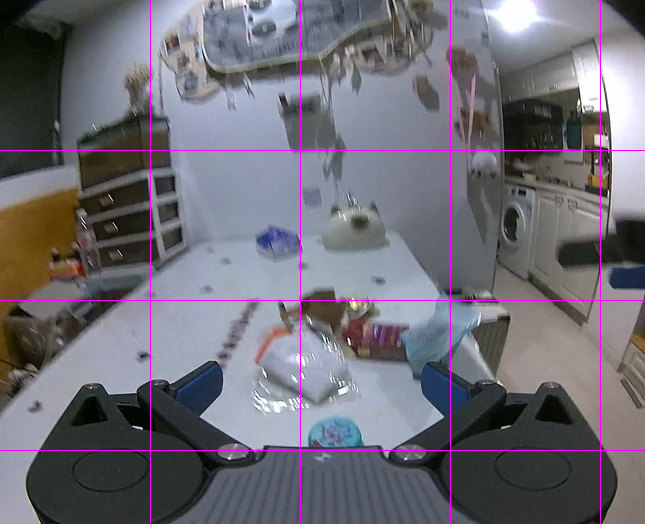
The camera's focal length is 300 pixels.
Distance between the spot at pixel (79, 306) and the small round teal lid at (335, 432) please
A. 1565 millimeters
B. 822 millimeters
B. 822 millimeters
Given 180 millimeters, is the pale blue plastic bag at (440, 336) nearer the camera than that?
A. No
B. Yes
A. No
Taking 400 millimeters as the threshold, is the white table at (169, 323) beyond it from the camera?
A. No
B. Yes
B. Yes
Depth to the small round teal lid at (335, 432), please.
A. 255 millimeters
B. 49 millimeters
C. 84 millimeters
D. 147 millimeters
A. 255 millimeters
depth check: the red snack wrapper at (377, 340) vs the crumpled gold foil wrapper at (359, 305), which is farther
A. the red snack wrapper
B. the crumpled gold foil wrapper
B. the crumpled gold foil wrapper
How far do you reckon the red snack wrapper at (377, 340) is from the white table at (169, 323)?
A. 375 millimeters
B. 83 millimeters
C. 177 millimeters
A. 375 millimeters
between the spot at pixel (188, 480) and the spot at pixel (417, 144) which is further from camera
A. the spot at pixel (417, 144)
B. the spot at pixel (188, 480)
A. the spot at pixel (417, 144)
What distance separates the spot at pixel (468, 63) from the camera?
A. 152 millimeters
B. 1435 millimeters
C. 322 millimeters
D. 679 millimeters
D. 679 millimeters
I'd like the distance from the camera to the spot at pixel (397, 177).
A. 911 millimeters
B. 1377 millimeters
A. 911 millimeters
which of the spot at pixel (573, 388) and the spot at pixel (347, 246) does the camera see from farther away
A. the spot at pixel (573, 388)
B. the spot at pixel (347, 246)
A. the spot at pixel (573, 388)
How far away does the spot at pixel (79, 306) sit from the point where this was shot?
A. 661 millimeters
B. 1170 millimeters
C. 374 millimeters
A. 661 millimeters
